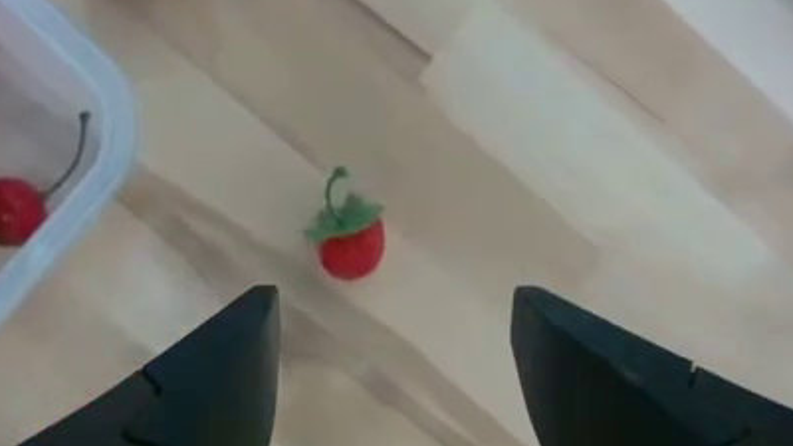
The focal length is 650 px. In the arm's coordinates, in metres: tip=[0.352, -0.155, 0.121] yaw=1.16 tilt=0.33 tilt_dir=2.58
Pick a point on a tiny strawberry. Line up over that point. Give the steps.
Tiny strawberry: pixel (353, 236)
Where the gripper would land: (366, 248)
Offset right in the picture: about -0.004 m
Offset up in the picture: about 0.004 m
Picture right, in the arm's axes = (cos(yaw), sin(yaw)) = (cos(1.16), sin(1.16)) = (0.399, 0.917)
Picture up, in the arm's axes = (-sin(yaw), cos(yaw)) = (-0.917, 0.399)
Move = offset right * picture right + offset up * picture up = -0.004 * (0.399, 0.917) + 0.004 * (-0.917, 0.399) = (-0.005, -0.002) m
Goal = tip + move = (0.352, -0.155) + (-0.005, -0.002) = (0.347, -0.157) m
Length of the move = sqrt((-0.005)^2 + (-0.002)^2) = 0.005 m
Lined up before moving (within 0.02 m)? 0.005 < 0.02, so yes
